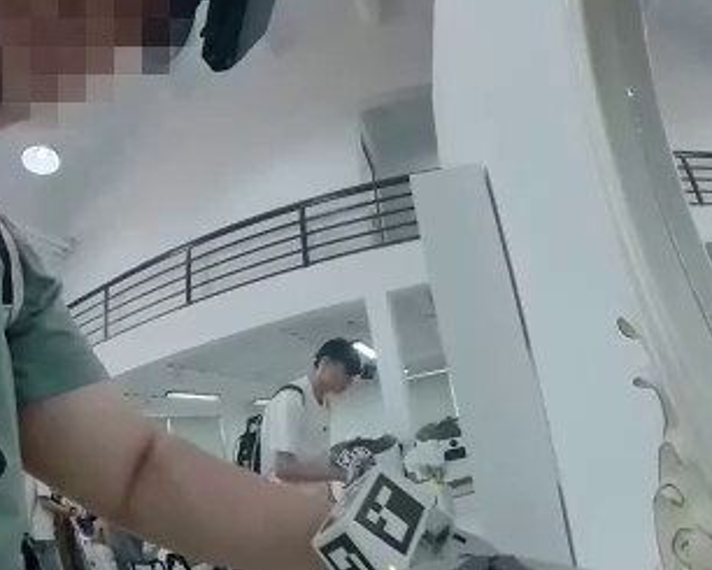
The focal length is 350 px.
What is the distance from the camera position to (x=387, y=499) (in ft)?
0.805

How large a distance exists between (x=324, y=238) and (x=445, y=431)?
8.074 ft

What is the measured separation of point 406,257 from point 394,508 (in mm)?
3184

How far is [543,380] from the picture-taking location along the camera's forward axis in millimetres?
794

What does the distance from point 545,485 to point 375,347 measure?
246.4cm

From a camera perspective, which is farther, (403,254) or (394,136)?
(394,136)

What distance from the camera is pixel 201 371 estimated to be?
15.874ft

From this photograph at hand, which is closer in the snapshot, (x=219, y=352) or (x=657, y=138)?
(x=657, y=138)

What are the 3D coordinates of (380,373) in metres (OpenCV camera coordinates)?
(0.191, 0.762, 3.078)

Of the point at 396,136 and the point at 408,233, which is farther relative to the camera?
the point at 396,136

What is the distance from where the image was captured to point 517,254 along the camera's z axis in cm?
87.8

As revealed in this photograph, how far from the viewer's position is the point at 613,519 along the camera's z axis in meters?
0.356

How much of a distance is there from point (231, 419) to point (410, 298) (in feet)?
12.899

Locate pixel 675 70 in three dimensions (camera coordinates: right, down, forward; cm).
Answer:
(336.6, -289.9, 294.4)

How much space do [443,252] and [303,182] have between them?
3.542 meters

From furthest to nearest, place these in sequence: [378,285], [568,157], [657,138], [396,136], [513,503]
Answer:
1. [396,136]
2. [378,285]
3. [513,503]
4. [568,157]
5. [657,138]

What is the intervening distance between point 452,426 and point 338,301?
5.813 feet

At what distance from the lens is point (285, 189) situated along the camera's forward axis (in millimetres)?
4359

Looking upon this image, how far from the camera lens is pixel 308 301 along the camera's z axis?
11.828ft

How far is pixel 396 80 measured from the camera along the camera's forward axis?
13.831ft

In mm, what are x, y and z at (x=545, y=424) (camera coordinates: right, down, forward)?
(490, 363, 787)

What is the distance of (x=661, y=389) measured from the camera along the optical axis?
0.718ft

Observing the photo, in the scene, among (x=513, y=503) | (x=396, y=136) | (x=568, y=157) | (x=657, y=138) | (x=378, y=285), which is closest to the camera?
(x=657, y=138)
